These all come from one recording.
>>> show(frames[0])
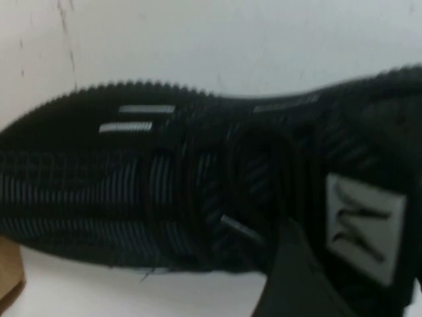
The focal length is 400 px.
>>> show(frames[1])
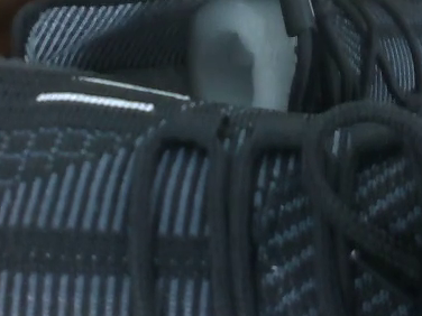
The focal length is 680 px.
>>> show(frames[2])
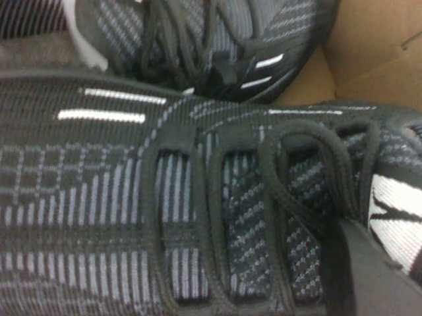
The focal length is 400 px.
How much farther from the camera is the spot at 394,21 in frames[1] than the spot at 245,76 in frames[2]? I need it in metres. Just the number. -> 0.067
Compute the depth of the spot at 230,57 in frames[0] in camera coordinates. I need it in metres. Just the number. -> 0.215
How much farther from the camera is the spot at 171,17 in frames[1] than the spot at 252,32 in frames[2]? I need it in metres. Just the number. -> 0.066
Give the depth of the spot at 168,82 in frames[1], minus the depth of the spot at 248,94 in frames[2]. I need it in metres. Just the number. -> 0.062
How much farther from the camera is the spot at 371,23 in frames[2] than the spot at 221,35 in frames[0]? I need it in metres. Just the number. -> 0.052
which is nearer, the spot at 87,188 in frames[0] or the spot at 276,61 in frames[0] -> spot at 87,188 in frames[0]
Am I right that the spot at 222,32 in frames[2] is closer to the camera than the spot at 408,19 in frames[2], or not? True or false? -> True
